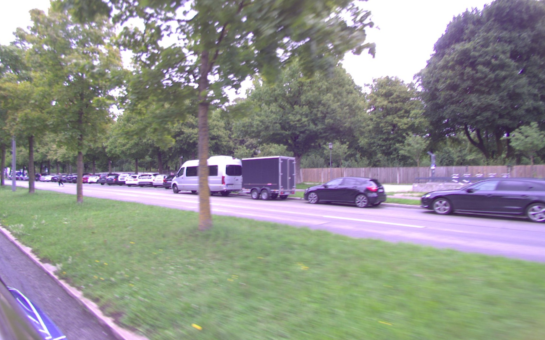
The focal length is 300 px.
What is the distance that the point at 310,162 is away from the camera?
129 feet

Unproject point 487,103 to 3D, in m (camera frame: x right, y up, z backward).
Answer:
(19.31, 5.85, -26.59)

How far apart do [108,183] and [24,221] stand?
37.1m

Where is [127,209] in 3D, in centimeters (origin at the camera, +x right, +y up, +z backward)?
(-528, -139, -1070)

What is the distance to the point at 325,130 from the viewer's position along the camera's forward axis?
894 inches

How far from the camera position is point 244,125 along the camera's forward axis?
75.9 ft

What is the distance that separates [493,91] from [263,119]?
21622 millimetres

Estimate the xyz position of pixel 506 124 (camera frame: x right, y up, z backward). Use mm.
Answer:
(21622, 4067, -27402)

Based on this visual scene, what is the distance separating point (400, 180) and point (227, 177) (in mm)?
20252

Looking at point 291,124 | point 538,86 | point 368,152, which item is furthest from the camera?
point 368,152

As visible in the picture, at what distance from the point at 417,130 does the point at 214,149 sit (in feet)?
78.7

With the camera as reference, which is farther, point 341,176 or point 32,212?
point 341,176

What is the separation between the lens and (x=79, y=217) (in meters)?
8.75

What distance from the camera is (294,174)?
59.8 ft

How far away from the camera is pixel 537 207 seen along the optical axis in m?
9.62

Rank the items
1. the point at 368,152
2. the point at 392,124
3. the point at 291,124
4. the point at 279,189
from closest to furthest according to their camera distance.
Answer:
the point at 279,189
the point at 291,124
the point at 392,124
the point at 368,152

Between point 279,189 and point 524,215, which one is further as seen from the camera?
point 279,189

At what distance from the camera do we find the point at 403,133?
110 feet

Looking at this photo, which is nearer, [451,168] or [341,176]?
[451,168]

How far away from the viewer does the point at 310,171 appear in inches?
1524

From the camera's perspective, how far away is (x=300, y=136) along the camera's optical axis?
24.1 meters

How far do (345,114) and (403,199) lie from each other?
29.2 ft

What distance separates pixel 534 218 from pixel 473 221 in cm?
190
